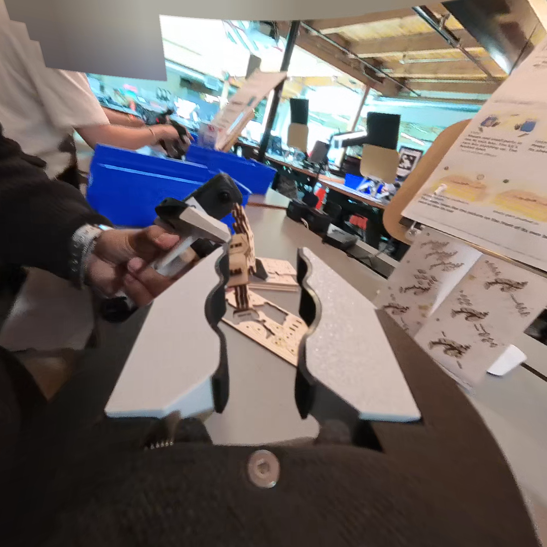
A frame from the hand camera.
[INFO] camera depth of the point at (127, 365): 0.07 metres
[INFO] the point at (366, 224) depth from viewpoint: 2.53 metres
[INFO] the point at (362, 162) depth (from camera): 2.24 metres
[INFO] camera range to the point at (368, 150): 2.17 metres
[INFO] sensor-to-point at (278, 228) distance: 0.78 metres
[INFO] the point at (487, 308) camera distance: 0.38 metres
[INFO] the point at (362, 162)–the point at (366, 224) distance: 0.53 metres
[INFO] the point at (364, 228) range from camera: 2.54 metres
